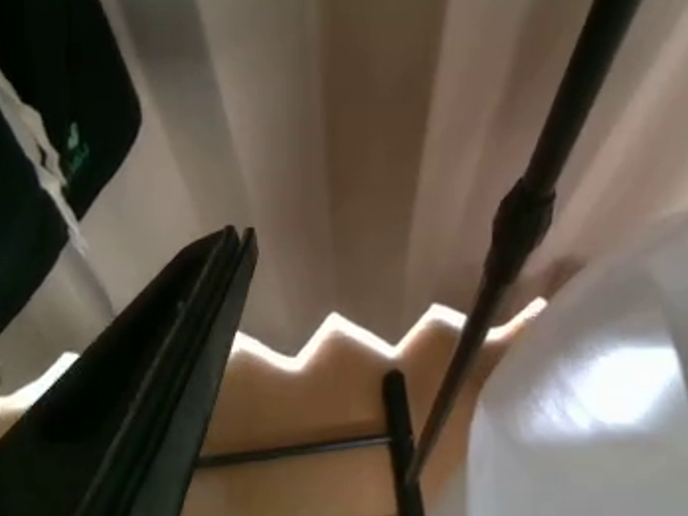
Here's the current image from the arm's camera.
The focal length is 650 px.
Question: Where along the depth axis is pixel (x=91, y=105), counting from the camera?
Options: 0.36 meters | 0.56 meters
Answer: 0.56 meters

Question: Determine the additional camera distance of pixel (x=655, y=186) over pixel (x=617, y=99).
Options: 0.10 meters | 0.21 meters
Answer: 0.10 meters

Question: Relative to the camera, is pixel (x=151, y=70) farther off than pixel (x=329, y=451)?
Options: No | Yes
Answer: No

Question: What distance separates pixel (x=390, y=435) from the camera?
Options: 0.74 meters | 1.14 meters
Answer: 1.14 meters

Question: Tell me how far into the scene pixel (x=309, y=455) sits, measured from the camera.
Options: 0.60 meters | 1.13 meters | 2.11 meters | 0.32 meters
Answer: 1.13 meters

